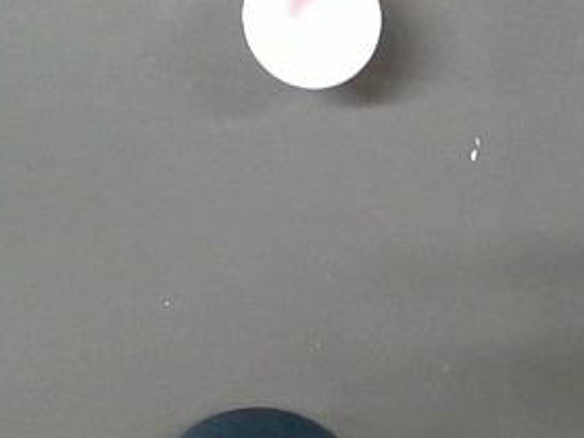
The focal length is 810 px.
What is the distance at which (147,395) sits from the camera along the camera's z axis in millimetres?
612

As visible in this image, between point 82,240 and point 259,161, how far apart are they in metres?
0.14

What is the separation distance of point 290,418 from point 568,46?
32.5 cm

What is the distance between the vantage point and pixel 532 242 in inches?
21.38

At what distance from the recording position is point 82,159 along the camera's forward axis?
1.908ft

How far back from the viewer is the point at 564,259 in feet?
1.78

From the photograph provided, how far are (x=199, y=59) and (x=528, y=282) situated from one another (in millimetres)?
270

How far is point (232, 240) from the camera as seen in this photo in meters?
0.58

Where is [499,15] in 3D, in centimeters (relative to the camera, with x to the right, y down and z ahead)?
(13.5, -13.3, 51.7)

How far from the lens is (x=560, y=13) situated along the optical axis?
51.0cm

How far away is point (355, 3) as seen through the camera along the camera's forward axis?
18.24 inches

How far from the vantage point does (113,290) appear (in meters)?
0.60

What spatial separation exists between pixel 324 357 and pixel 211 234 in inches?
4.65

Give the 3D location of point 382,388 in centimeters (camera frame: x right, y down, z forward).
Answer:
(6.6, 12.4, 58.2)

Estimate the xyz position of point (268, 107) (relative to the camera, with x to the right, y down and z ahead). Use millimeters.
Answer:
(-14, -74, 554)

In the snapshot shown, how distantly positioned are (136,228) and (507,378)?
0.928 ft

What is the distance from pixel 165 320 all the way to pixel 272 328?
0.249 feet

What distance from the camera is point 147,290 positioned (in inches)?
23.38

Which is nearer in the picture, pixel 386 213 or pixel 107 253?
pixel 386 213
